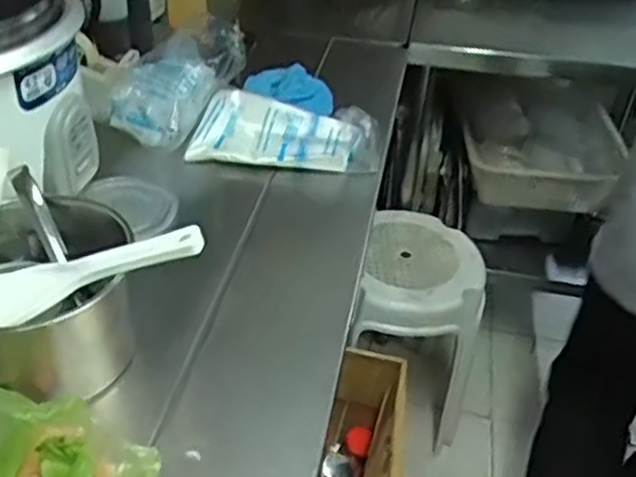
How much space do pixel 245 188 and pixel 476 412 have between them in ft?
3.030

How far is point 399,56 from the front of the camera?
1.465 m

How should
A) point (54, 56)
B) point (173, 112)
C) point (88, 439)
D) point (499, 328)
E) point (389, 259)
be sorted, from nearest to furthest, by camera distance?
point (88, 439) → point (54, 56) → point (173, 112) → point (389, 259) → point (499, 328)

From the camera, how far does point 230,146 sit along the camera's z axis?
101.2cm

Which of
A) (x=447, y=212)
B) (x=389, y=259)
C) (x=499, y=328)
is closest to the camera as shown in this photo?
(x=389, y=259)

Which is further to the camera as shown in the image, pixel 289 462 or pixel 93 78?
pixel 93 78

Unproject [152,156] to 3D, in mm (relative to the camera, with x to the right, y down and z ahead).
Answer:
(-238, -119, 1045)

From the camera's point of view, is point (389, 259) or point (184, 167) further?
point (389, 259)

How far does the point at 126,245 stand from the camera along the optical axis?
2.117 feet

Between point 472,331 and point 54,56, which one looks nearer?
point 54,56

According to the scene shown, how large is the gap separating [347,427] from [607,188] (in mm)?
791

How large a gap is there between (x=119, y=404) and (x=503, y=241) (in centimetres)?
131.2

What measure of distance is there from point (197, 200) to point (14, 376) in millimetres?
468

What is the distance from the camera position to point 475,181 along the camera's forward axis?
68.81 inches

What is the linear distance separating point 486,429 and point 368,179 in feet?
2.941

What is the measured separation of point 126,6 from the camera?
1222 millimetres

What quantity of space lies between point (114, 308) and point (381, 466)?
2.019 feet

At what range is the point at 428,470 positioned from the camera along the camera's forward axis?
157.1 cm

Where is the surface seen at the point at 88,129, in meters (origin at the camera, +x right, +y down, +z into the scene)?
(-0.278, -0.132, 0.876)

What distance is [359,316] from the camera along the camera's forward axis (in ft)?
4.621

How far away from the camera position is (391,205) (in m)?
1.682

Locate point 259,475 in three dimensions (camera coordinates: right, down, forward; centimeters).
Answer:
(-5.0, 19.9, 61.6)

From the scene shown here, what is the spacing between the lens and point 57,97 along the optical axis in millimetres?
813
